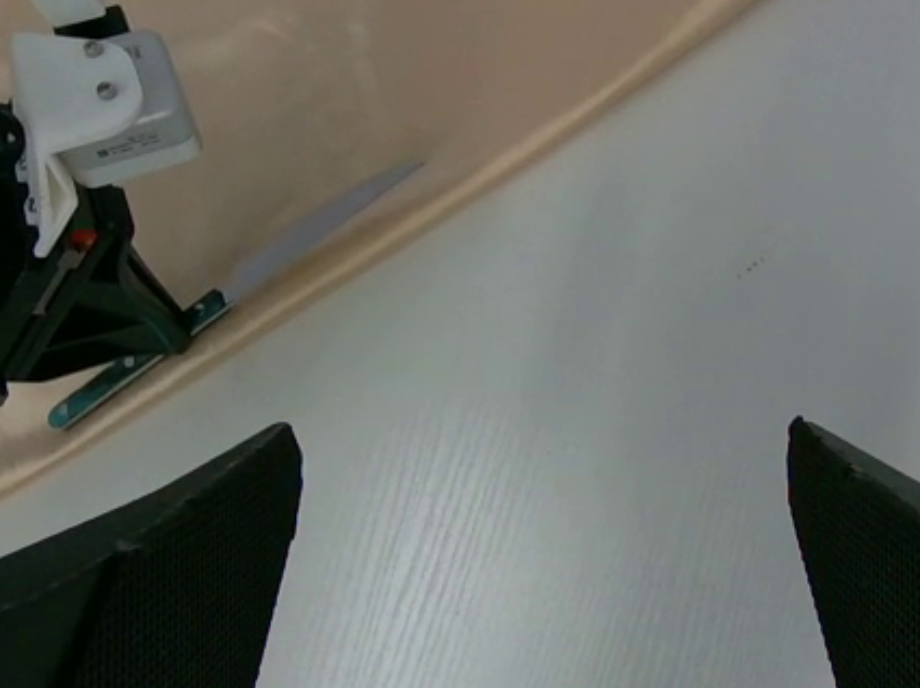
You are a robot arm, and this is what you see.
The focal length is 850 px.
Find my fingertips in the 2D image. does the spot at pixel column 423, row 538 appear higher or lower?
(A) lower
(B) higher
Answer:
(A) lower
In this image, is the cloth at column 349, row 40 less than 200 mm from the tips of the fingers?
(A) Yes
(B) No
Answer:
(B) No
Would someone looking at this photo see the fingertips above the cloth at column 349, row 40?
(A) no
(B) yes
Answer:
(A) no
